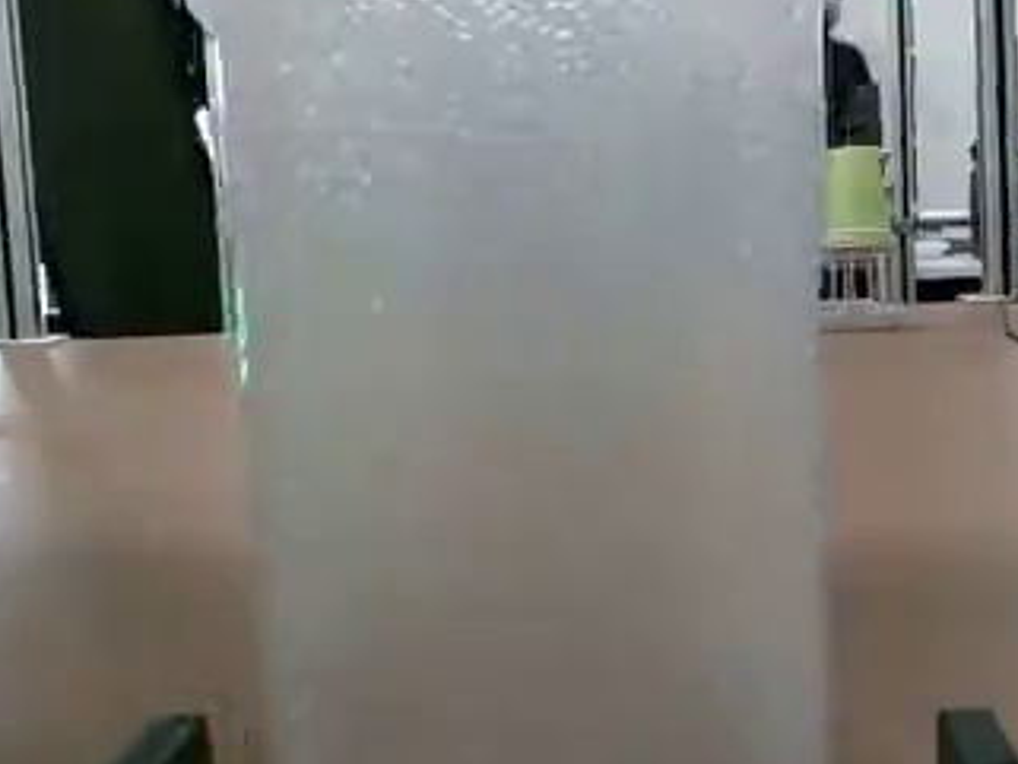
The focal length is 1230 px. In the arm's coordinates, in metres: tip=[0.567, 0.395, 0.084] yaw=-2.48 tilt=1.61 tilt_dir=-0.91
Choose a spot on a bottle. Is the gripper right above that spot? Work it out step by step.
Bottle: pixel (531, 293)
Going straight down, the gripper lands: below the image
Gap right in the image: about -0.001 m
Gap up in the image: about -0.044 m (as if seen from straight overhead; perspective puts the point's pixel above the landing spot)
Image right, in the arm's axes = (cos(yaw), sin(yaw)) = (cos(-2.48), sin(-2.48)) = (-0.789, -0.614)
Image up, in the arm's axes = (-sin(yaw), cos(yaw)) = (0.614, -0.789)
Move = gap right * image right + gap up * image up = -0.001 * (-0.789, -0.614) + (-0.044) * (0.614, -0.789) = (-0.026, 0.035) m
Target = tip + move = (0.567, 0.395) + (-0.026, 0.035) = (0.541, 0.430) m
Length of the move = sqrt((-0.026)^2 + 0.035^2) = 0.044 m
Lined up (within 0.02 m)? 0.044 >= 0.02, so no
